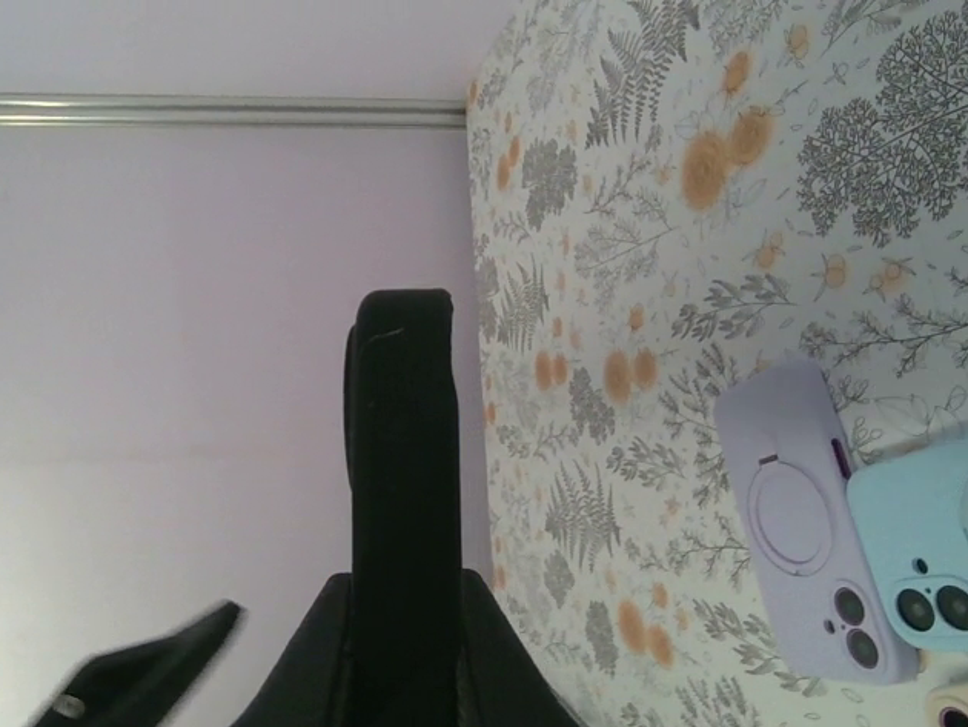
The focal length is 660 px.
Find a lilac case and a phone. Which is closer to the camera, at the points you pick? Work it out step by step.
Lilac case: at (773, 414), depth ≈ 34.4 cm
Phone: at (945, 503), depth ≈ 25.2 cm
Comparison: 25.2 < 34.4
Closer to the camera: phone
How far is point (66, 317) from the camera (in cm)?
82.3
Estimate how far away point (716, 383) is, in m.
0.399
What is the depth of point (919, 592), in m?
0.264
